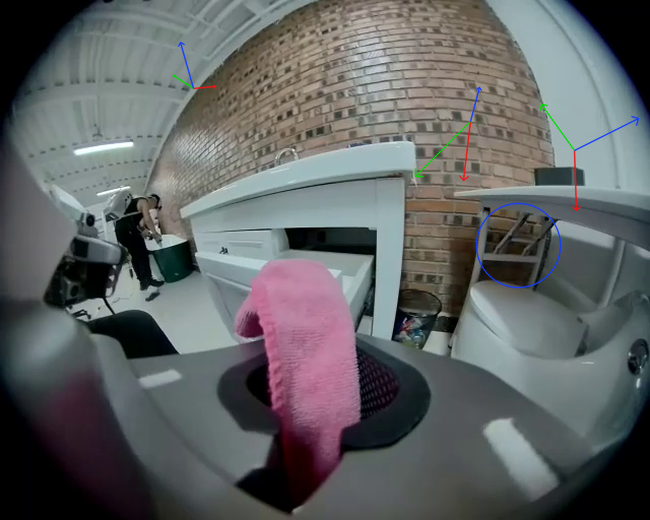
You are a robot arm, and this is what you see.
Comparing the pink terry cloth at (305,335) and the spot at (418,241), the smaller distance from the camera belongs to the pink terry cloth at (305,335).
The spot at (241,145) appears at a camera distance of 916mm.
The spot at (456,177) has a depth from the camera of 499mm.
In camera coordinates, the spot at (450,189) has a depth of 530mm.
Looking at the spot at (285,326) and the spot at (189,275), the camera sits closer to the spot at (285,326).
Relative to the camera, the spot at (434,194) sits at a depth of 570mm.
